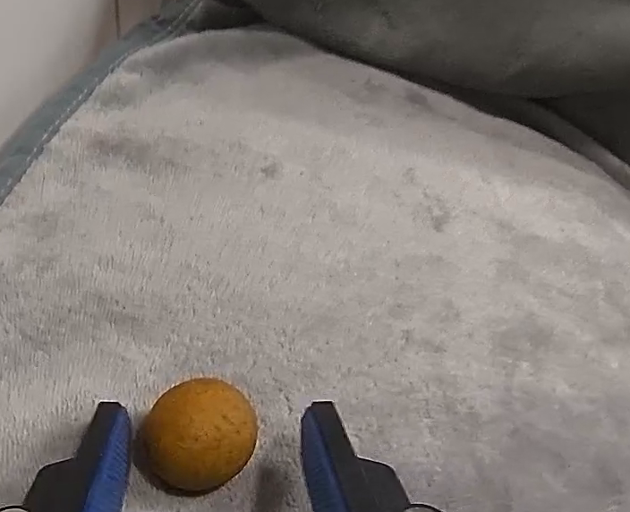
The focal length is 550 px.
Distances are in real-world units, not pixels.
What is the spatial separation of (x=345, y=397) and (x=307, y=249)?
5.4 centimetres

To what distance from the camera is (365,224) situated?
197mm

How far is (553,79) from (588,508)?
0.227m

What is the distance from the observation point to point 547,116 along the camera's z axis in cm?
30.6

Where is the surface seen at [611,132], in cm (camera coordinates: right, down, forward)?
(19.6, -7.9, 31.6)

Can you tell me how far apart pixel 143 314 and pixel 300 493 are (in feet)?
0.207

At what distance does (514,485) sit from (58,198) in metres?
0.164

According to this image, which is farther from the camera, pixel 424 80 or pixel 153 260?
pixel 424 80

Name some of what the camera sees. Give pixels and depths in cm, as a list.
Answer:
- brownish-orange fruit [199,433]: 10.9 cm

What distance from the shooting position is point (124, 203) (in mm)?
168

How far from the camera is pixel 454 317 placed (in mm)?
180

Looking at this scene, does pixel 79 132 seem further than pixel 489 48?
No

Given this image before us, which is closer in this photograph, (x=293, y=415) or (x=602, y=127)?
(x=293, y=415)

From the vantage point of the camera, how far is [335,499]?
0.087 metres

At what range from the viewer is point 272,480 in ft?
0.402

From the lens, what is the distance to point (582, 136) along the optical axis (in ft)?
1.026

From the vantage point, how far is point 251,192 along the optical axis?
0.190 meters

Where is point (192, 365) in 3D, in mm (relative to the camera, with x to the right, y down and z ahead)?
(-31, 28, 137)
